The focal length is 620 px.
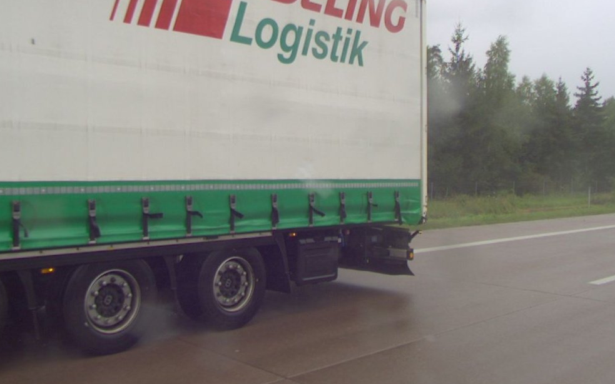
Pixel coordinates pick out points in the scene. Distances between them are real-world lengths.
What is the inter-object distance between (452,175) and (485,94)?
7.30 meters

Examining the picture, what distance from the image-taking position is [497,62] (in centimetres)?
5280

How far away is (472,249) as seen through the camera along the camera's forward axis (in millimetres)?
13194

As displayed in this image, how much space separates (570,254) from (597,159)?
5596cm

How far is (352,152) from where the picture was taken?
7202mm

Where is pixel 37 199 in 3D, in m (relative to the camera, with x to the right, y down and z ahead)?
(-2.07, 0.05, 4.63)

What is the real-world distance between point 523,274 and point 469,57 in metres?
39.3

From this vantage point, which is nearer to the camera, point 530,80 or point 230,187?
point 230,187

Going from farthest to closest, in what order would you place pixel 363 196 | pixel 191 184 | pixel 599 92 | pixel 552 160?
1. pixel 599 92
2. pixel 552 160
3. pixel 363 196
4. pixel 191 184

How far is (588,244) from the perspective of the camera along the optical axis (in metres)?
14.6

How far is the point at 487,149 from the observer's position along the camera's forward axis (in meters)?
57.8

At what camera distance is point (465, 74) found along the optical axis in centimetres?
4703

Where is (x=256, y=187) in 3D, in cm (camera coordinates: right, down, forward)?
(-50, -4, 609)

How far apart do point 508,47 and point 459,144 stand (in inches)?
424

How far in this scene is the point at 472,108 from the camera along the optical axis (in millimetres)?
48122

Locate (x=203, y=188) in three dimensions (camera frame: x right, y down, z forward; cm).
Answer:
(-96, -3, 564)

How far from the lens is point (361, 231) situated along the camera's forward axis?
294 inches

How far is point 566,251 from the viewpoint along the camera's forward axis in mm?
12981

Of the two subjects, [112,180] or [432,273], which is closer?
[112,180]

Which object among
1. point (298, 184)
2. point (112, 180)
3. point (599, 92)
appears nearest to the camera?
point (112, 180)

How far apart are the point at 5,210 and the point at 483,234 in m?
14.1

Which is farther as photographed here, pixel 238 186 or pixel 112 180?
pixel 238 186

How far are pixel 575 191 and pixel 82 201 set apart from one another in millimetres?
57543
